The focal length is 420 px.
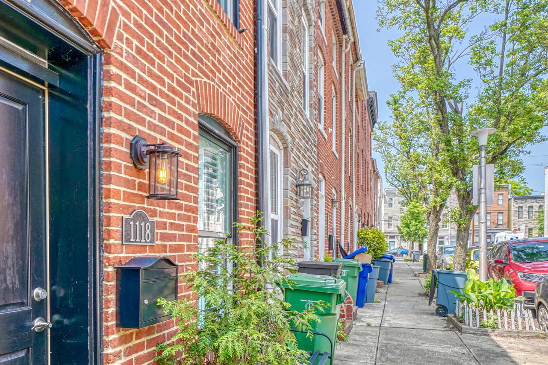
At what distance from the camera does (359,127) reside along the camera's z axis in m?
19.4

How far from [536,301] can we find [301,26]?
648cm

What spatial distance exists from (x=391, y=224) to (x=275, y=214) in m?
58.4

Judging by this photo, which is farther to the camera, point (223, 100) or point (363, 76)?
point (363, 76)

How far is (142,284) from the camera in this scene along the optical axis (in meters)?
2.25

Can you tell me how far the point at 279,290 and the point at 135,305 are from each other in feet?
6.81

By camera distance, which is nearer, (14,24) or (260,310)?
(14,24)

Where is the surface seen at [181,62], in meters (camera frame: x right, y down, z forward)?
(-0.67, -0.86, 3.16)

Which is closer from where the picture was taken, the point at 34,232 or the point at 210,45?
the point at 34,232

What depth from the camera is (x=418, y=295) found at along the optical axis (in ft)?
40.1

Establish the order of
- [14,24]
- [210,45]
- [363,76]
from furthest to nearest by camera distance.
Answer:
[363,76], [210,45], [14,24]

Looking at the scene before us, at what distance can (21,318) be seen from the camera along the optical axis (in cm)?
201

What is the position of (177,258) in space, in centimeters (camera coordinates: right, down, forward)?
(-68, 54, 293)

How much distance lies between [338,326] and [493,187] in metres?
5.15

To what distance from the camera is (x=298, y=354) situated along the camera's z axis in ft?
8.74

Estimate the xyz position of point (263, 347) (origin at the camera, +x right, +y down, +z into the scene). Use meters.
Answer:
(-0.07, 1.02, 2.49)

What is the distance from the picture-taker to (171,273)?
257cm

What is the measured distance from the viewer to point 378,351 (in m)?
5.81

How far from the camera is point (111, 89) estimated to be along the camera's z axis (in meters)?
2.32

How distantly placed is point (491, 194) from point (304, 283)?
6934mm

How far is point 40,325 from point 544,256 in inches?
415

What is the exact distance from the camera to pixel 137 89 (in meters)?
2.56

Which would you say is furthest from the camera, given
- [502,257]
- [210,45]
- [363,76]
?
[363,76]
